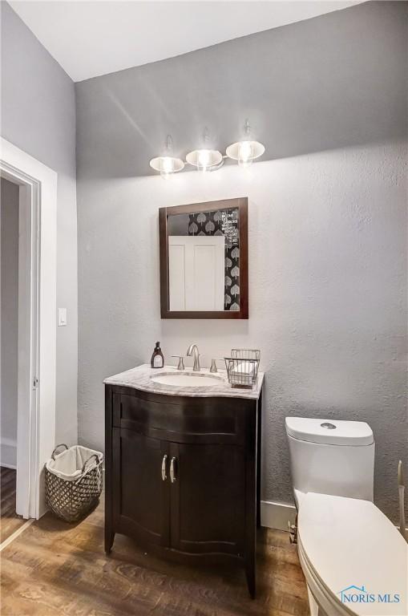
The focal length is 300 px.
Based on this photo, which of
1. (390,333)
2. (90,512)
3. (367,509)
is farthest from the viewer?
(90,512)

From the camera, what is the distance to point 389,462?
1.53m

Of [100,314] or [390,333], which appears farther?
[100,314]

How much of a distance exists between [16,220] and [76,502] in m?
2.02

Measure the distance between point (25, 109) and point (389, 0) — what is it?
2.01m

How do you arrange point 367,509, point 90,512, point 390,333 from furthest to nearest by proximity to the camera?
point 90,512 > point 390,333 > point 367,509

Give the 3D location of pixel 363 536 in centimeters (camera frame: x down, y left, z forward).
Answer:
(77, -54, 103)

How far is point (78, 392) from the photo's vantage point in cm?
212

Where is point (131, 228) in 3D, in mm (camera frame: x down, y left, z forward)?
(-525, 475, 1996)

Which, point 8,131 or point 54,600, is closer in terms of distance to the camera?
point 54,600

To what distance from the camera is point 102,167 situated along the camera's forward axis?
207 cm

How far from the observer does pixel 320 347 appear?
1636mm

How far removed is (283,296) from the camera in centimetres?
170

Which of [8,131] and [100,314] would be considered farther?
[100,314]

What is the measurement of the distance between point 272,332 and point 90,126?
187 centimetres

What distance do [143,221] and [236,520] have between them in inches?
67.0

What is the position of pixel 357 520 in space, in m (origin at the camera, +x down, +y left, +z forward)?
(0.77, -0.56, 1.10)

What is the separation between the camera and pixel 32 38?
69.6 inches

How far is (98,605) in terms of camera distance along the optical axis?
123cm

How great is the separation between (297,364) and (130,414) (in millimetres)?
921

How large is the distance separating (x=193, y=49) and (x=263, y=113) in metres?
0.63

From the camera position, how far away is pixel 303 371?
5.46ft

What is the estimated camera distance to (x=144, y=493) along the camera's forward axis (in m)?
1.44
